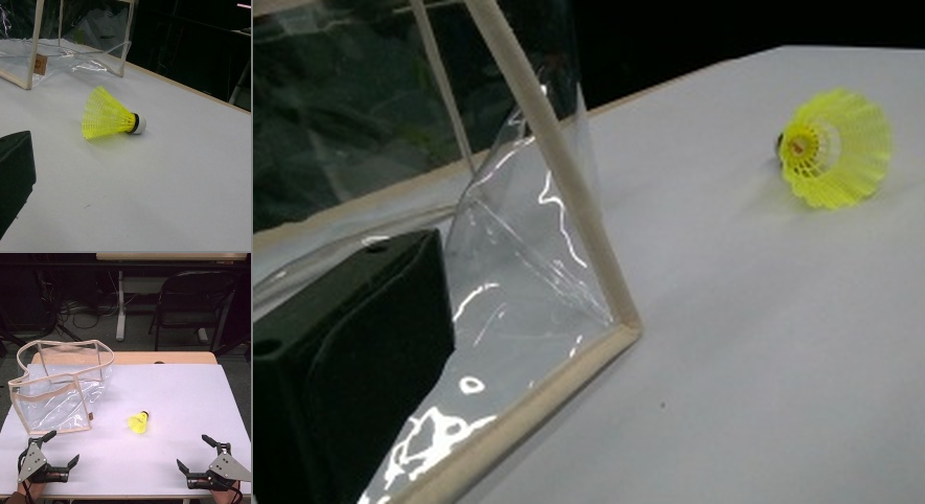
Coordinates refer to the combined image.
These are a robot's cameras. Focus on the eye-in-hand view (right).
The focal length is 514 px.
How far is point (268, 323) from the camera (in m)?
0.063
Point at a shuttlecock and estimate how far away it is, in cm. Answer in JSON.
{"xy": [836, 148], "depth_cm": 29.6}
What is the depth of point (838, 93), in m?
0.282
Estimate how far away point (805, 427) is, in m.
0.166
